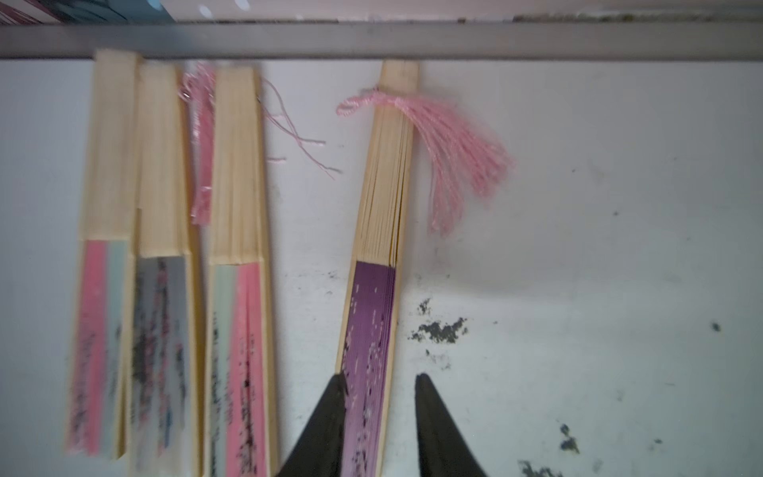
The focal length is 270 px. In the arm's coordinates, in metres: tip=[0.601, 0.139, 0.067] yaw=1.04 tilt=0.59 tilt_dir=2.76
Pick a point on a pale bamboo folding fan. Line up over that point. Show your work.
Pale bamboo folding fan: at (239, 429)
Going straight down, the gripper lands at: (388, 355)
Offset right in the image ≈ -0.073 m
Offset up in the image ≈ -0.035 m
Image right, in the arm's axes = (cos(yaw), sin(yaw)) = (cos(1.04), sin(1.04)) = (0.506, 0.862)
Image up, in the arm's axes = (-sin(yaw), cos(yaw)) = (-0.862, 0.506)
Move = offset right · image right + offset up · image up = -0.073 · (0.506, 0.862) + (-0.035) · (-0.862, 0.506) = (-0.007, -0.081) m
Target = tip + move = (0.601, 0.139) + (-0.007, -0.081) = (0.594, 0.058) m
Length of the move = √((-0.007)² + (-0.081)²) = 0.081 m
Lined up before moving (within 0.02 m)? 0.081 ≥ 0.02, so no
